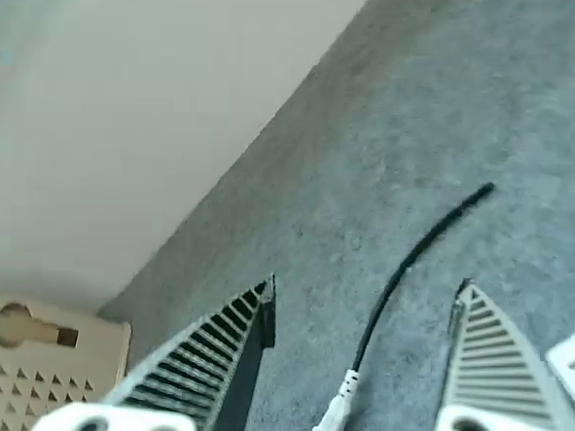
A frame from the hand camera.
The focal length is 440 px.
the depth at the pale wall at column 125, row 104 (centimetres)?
About 42.7 cm.
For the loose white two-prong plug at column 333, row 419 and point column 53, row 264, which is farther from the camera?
Point column 53, row 264.
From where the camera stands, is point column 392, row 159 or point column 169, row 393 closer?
Point column 169, row 393.
